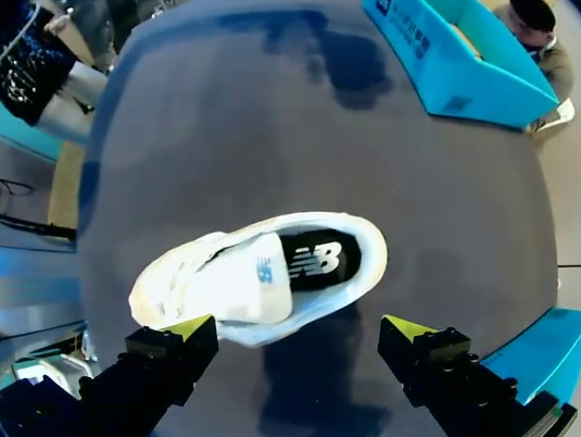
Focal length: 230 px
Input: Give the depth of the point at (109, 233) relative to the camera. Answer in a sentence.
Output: The camera is 28.3 cm from the point at (109, 233).
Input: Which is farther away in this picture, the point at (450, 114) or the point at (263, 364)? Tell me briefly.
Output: Looks like the point at (450, 114).
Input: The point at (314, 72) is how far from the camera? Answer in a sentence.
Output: That's 31.0 cm.
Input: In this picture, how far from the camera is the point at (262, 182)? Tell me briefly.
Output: Estimated at 28.1 cm.
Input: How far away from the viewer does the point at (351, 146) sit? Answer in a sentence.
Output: It's 28.4 cm away.
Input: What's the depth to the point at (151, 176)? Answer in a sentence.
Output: The point at (151, 176) sits about 29.4 cm away.
